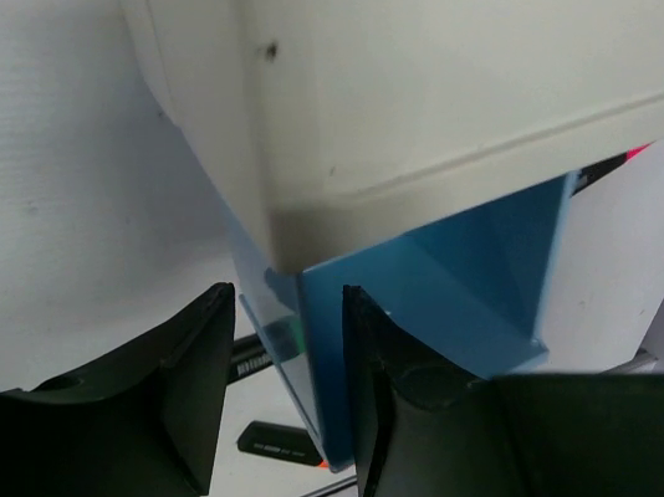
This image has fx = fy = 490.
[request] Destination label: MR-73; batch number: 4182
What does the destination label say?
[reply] It says MR-73.
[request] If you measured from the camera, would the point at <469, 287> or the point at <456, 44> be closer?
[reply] the point at <456, 44>
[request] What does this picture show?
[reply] It shows a black gripper with its fingers on either side of the edge of a blue plastic-looking holder, with an off-white object above it and dark markers lying nearby.
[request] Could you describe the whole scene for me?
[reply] A dark two-fingered gripper reaches toward a blue, open-sided holder or box on a pale surface. A large off-white object with a rounded corner fills the upper part of the view, above the blue one. Several dark marker-like items lie on the surface around and behind the blue object.
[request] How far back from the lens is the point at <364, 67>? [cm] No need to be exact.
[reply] 7 centimeters
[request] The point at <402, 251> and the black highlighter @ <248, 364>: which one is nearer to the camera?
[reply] the point at <402, 251>
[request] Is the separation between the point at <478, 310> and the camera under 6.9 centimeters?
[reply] no
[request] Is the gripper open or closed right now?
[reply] It is open, with a gap between its fingers.
